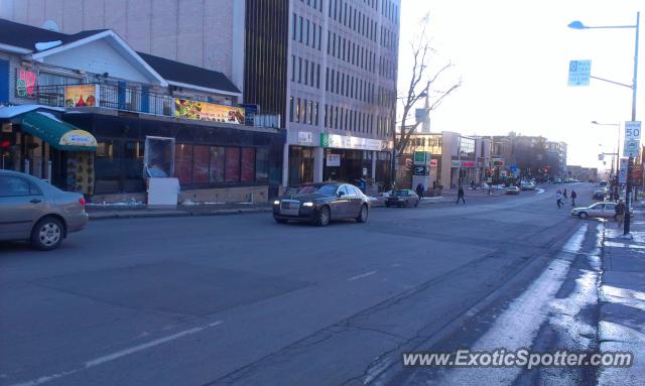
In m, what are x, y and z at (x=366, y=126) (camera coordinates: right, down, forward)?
(4.52, -6.86, 60.41)

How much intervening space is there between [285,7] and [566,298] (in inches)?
1482

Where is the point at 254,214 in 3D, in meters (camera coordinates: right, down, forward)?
(-2.98, 0.93, 25.67)

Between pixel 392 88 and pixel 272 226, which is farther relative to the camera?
pixel 392 88

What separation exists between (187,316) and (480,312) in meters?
4.13

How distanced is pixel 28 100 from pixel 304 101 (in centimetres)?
2620

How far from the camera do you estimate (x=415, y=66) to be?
55438mm

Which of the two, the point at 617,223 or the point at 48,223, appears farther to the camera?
the point at 617,223

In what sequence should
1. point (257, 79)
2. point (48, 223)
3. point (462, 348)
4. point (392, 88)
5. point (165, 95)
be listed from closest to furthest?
point (462, 348)
point (48, 223)
point (165, 95)
point (257, 79)
point (392, 88)

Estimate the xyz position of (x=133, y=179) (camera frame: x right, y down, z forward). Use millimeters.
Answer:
(-8315, -577, 25766)

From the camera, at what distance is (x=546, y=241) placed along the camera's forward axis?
67.2 ft

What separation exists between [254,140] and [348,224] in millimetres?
13861

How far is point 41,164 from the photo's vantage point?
77.5 feet

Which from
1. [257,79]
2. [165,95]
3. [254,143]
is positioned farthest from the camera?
[257,79]

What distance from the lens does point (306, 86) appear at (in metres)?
48.1

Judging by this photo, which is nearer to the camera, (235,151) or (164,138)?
(164,138)

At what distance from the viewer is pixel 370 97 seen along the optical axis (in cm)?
6056

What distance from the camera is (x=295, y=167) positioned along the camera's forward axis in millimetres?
48906

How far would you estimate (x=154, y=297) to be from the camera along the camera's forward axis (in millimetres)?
8109

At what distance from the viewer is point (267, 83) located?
4244 centimetres

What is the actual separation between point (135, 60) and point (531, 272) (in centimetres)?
2329

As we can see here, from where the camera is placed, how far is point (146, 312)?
7270mm

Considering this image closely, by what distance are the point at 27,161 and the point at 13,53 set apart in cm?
501
